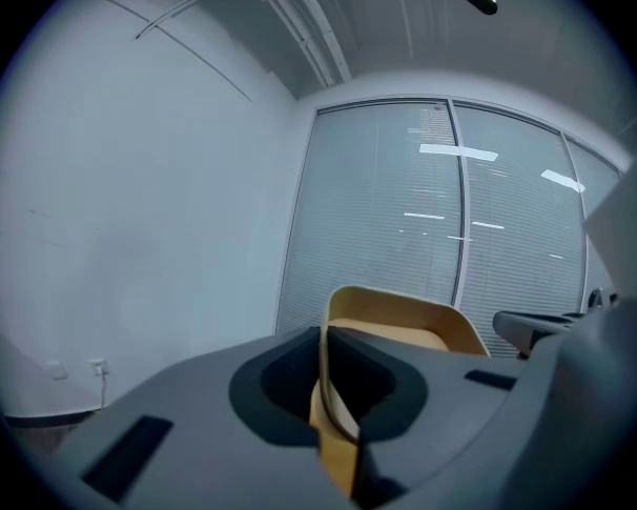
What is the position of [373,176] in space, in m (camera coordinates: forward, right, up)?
(0.816, 0.313, 0.449)

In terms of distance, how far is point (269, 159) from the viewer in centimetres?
97.1

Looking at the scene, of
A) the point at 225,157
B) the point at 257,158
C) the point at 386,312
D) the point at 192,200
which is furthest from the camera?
the point at 257,158

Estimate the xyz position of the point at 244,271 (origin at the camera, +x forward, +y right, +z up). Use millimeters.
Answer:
(943, -465, -107)

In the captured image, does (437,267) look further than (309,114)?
No

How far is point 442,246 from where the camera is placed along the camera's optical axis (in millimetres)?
668

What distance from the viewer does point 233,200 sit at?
806mm

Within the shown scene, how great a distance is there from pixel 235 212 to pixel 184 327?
675 mm

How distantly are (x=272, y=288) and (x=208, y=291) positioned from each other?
0.386m

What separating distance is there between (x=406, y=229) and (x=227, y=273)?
1.004 meters

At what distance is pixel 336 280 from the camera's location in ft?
2.873

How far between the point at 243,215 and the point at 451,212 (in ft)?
3.772

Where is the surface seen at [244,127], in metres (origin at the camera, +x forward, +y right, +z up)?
(0.744, -0.447, 0.760)

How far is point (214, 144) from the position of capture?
0.632 m

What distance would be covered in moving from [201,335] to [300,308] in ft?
1.948

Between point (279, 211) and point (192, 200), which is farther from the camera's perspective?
point (279, 211)

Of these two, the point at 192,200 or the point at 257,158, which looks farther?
the point at 257,158

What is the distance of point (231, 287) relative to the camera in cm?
87.1

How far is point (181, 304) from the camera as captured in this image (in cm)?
61.2

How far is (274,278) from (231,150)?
0.798m

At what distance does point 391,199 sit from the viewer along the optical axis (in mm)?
777

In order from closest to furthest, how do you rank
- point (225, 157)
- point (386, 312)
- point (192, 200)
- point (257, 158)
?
point (386, 312), point (192, 200), point (225, 157), point (257, 158)

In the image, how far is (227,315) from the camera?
0.847 metres
